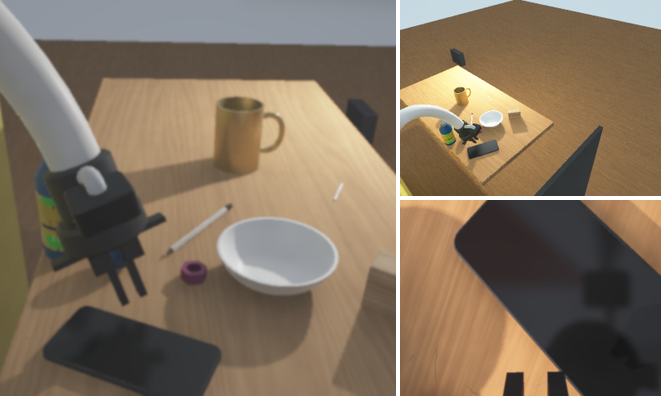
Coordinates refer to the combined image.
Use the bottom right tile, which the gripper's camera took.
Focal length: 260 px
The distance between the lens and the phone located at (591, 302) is 14 cm.
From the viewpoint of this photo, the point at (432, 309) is 17 cm away.
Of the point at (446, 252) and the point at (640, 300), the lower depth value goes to the point at (640, 300).
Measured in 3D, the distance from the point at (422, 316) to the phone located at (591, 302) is 11 cm.
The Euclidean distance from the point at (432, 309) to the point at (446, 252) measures 4 cm.
